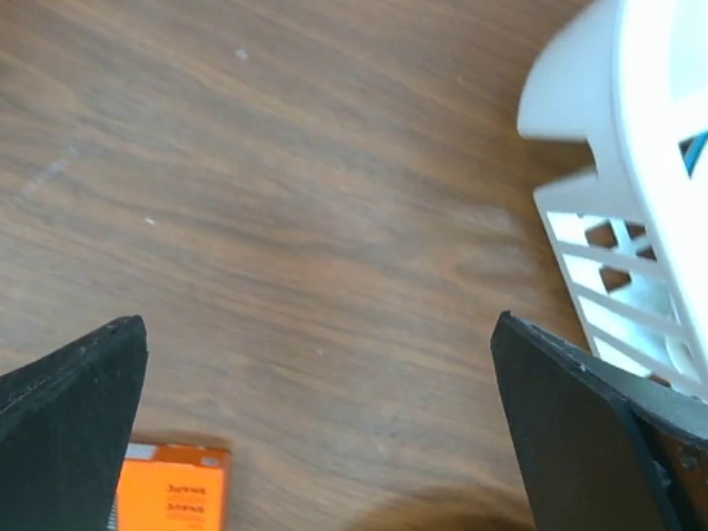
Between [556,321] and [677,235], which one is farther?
[556,321]

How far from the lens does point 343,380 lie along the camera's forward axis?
1.079 ft

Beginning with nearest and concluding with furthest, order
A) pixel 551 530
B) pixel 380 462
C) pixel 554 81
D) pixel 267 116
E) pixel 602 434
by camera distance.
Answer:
pixel 602 434, pixel 551 530, pixel 554 81, pixel 267 116, pixel 380 462

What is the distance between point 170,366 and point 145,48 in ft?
0.543

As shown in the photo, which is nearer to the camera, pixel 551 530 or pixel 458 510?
pixel 551 530

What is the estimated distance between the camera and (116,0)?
29.8cm

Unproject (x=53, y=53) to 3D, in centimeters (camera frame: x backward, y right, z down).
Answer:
(-29.7, -15.3, -10.8)

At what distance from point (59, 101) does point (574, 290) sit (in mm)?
282

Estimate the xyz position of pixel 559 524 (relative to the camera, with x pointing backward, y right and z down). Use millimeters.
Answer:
(-112, 37, 47)

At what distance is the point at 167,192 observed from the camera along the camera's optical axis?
0.310m

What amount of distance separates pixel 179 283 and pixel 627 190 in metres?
0.215

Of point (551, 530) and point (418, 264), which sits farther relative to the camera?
point (418, 264)

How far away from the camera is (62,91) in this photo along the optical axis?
0.982 feet

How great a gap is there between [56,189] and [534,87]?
244 millimetres

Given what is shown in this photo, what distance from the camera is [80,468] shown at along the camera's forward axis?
0.354ft

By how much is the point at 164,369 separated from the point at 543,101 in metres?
0.231

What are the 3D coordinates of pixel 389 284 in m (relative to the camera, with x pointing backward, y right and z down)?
(-0.326, 0.019, 0.010)

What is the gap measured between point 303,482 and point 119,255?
157 millimetres

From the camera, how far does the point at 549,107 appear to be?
270mm

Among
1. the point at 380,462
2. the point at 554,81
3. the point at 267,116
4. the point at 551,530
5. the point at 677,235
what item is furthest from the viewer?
the point at 380,462

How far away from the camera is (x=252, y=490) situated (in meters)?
0.330

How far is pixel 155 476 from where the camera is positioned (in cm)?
29.9

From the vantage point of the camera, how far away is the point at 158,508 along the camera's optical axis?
11.84 inches
